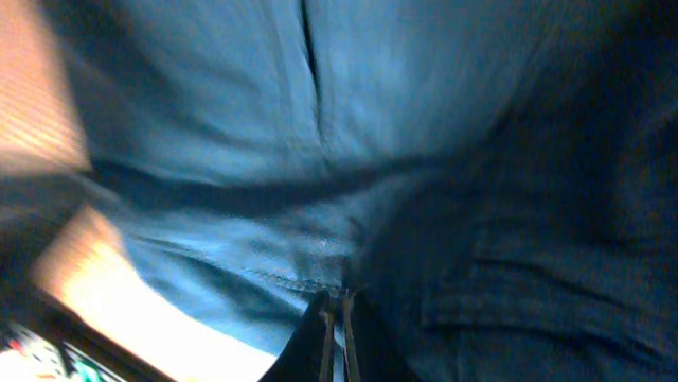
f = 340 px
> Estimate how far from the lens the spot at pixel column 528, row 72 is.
11.3 cm.
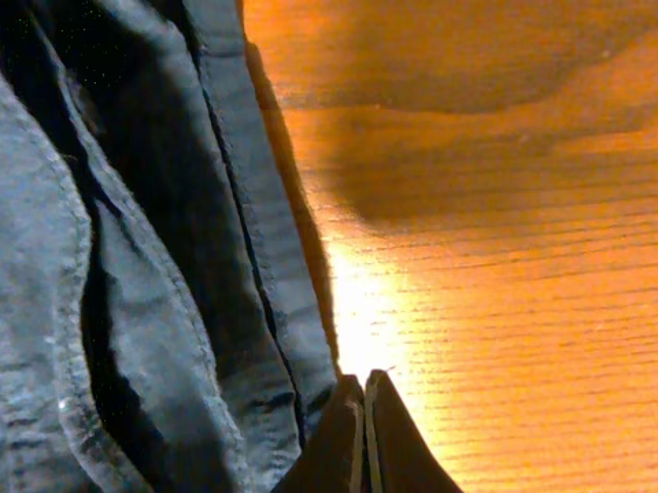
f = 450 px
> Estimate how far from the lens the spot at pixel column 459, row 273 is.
13.7 cm.
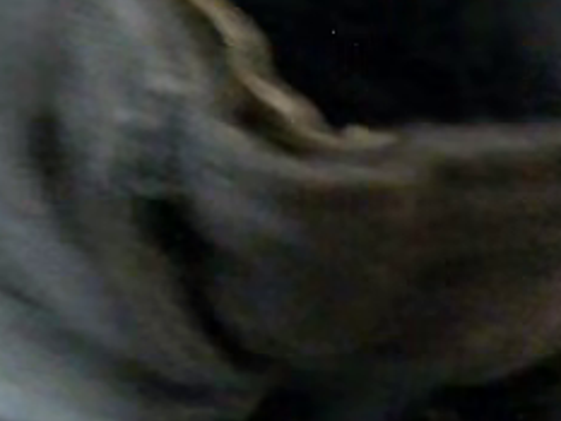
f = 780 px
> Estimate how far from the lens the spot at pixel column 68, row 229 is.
11.0 cm.
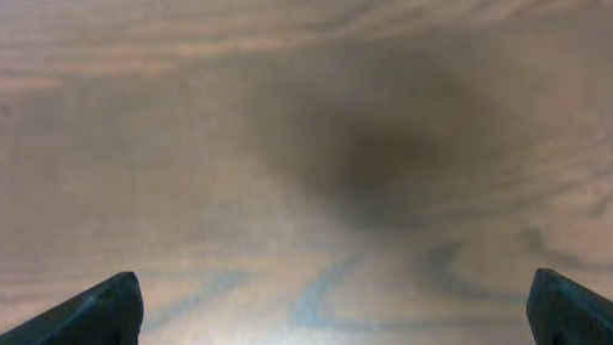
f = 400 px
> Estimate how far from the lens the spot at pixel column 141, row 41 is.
35.4 cm.
